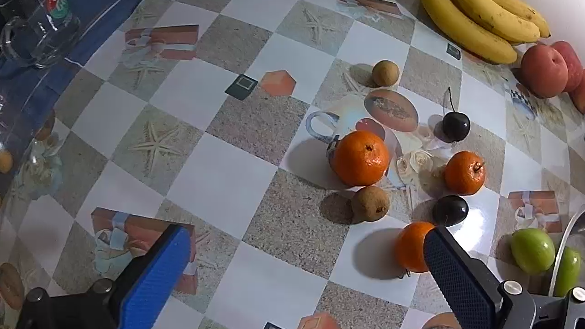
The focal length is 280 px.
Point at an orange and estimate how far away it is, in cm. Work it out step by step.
Location: (359, 159)
Opposite edges: (338, 176), (383, 141)
Span in the image = sqrt((383 - 338)**2 + (176 - 141)**2) = 57 px
True span ~ 4.1 cm
Distance from the camera = focal length * true span / span in the image = 280 * 4.1 / 57 = 20.1 cm
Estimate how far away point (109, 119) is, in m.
0.21
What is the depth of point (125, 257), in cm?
16.6
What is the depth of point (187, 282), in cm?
16.6
